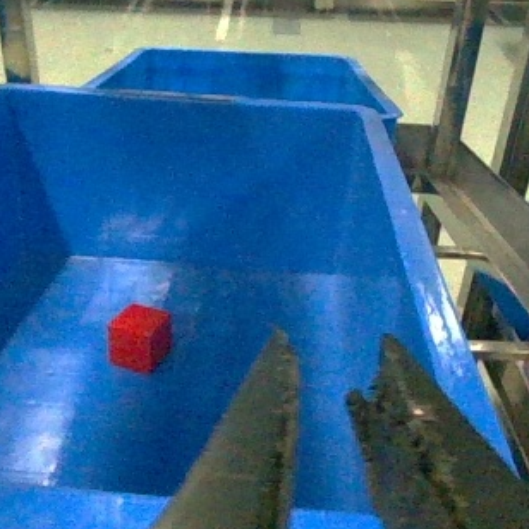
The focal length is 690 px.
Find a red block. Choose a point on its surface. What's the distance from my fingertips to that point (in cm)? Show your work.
Where the fingertips would meet: pixel (329, 358), depth ≈ 10.1 cm
Red block: pixel (139, 334), depth ≈ 50.9 cm
Ahead = object depth − fingertip depth = 50.9 − 10.1 = 40.8 cm
Right of the fingertips ≈ -10.3 cm
Down from the fingertips ≈ 7.4 cm
Distance = √(ahead² + right² + down²) = √(40.8² + (-10.3)² + 7.4²) = 42.7 cm
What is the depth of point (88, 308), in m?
0.60
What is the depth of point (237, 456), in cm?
7.3
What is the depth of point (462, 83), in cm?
101.6
